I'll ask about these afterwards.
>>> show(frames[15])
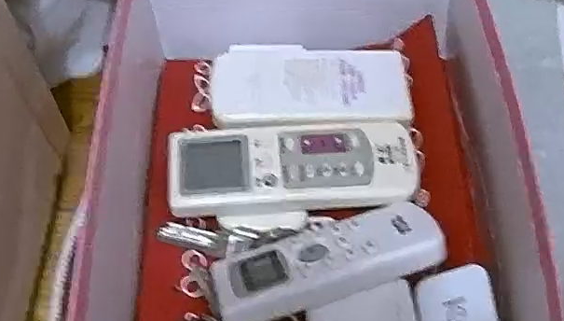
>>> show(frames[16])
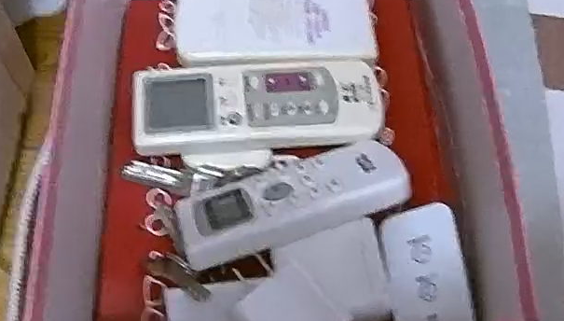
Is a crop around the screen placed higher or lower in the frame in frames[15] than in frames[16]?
lower
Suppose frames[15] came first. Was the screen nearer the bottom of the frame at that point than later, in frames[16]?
yes
